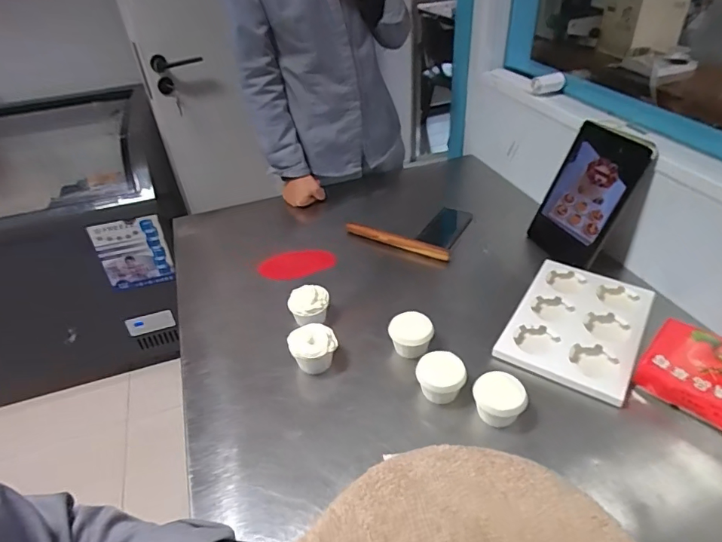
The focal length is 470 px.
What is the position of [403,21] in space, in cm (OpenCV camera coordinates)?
(8.8, -51.8, 97.9)

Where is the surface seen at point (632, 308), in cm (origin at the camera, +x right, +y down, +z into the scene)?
(43.8, 6.1, 76.5)

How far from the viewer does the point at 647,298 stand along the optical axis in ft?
2.537

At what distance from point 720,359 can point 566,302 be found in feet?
0.699

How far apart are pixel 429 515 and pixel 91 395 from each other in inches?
64.63

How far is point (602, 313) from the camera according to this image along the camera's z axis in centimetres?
74.2

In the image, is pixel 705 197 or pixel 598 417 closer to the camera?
pixel 598 417

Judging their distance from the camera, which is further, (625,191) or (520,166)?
(520,166)

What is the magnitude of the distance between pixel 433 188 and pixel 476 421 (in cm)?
71.2

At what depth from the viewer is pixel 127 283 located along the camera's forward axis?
5.117ft

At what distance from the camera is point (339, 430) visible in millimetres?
639

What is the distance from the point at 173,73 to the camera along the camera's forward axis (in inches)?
60.83

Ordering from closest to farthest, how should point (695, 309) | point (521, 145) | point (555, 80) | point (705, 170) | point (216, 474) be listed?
1. point (216, 474)
2. point (705, 170)
3. point (695, 309)
4. point (555, 80)
5. point (521, 145)

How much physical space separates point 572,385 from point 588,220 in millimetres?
315

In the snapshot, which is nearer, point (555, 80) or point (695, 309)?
point (695, 309)

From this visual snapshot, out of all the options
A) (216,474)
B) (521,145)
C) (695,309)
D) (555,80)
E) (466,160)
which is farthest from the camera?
(466,160)

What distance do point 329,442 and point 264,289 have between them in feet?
1.189

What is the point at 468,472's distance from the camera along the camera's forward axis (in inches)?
17.43

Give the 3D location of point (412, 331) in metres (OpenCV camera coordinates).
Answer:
(0.077, 0.090, 0.708)

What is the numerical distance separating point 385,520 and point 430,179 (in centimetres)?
94.0

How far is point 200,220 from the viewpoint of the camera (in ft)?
4.013

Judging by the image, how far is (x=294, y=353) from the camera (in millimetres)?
686

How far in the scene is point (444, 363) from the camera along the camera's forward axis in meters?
0.652
